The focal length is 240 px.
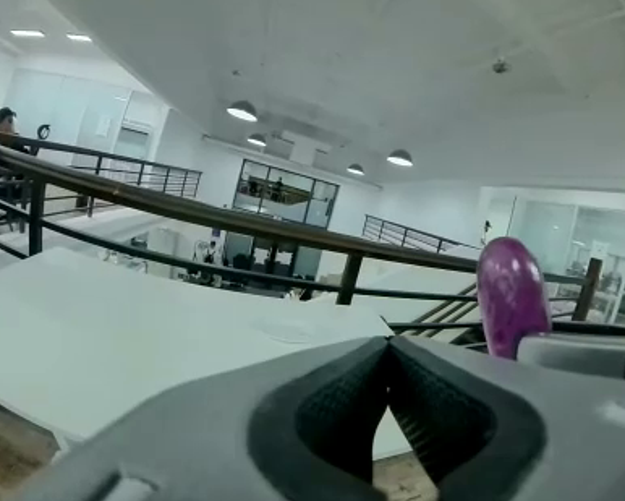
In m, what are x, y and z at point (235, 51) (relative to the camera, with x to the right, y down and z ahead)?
(-1.491, -3.186, 3.418)

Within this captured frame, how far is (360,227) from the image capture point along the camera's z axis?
706.0 cm

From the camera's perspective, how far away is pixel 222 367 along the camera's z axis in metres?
0.526

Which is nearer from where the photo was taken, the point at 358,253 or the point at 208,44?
the point at 358,253

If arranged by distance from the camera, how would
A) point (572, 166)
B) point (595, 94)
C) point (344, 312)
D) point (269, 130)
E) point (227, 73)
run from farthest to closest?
point (269, 130), point (227, 73), point (572, 166), point (595, 94), point (344, 312)

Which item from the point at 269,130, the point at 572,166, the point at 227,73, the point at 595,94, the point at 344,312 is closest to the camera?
the point at 344,312

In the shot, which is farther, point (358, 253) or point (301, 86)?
point (301, 86)

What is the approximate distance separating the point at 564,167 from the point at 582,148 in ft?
1.588

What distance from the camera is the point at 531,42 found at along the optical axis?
1.442 metres

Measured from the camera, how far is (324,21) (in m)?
2.553

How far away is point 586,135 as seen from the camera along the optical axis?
6.705 ft

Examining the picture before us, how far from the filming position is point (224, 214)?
35.92 inches

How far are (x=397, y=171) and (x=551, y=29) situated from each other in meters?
5.475

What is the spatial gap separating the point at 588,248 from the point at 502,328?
5.836m

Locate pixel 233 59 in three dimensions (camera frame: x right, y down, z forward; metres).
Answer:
(-1.573, -3.203, 3.642)

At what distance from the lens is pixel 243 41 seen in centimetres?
314.7

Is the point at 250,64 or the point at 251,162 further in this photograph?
the point at 251,162

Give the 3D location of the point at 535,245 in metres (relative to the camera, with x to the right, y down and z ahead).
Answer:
(4.752, 0.012, 3.870)

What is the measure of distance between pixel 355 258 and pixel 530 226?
17.988ft

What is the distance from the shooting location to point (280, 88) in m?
4.507

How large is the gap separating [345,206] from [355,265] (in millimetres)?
6275

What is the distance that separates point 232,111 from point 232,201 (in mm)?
3519

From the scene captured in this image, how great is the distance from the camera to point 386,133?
5.301 metres
